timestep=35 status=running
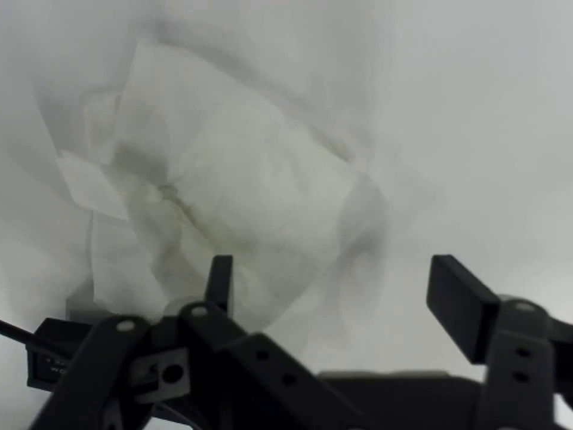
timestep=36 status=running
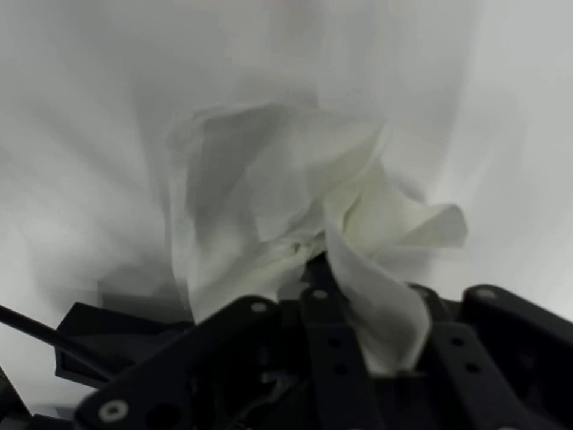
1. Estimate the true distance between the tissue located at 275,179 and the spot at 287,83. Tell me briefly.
About 1.3 inches.
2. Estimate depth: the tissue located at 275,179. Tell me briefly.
6.2 inches from the camera.
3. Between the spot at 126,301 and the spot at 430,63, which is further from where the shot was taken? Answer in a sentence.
The spot at 126,301 is more distant.
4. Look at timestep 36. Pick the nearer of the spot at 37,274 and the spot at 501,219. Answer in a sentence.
The spot at 501,219 sits closer.
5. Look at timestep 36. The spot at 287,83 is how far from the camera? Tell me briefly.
5.5 inches.
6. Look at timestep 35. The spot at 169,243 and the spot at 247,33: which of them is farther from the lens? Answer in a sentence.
That would be the spot at 169,243.
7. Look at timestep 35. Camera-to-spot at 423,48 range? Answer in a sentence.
I'd say 6.8 inches.
